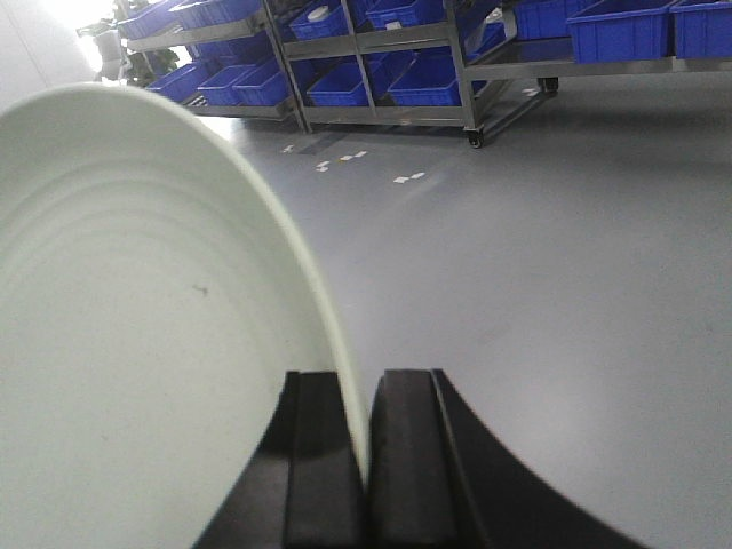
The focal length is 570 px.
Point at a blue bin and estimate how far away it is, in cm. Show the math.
Position in the image: (615, 29)
Edge pixels: (571, 31), (669, 31)
Apparent span = 669 − 571 = 98 px
Physical span ≈ 34.3 cm
Distance from the camera = focal length × physical span / apparent span = 570 × 34.3 / 98 = 199.5 cm
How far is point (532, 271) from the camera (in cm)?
181.1
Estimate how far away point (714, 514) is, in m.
1.038
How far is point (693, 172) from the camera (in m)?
2.027
